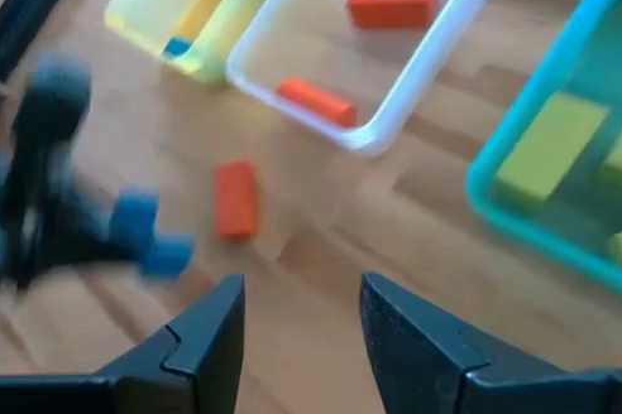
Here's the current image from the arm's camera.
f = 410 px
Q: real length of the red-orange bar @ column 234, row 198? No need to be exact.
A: My estimate is 7 cm.
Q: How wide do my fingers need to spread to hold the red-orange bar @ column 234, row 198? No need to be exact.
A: The red-orange bar @ column 234, row 198: about 4 cm.
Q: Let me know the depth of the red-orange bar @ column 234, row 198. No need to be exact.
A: Its depth is about 33 cm.
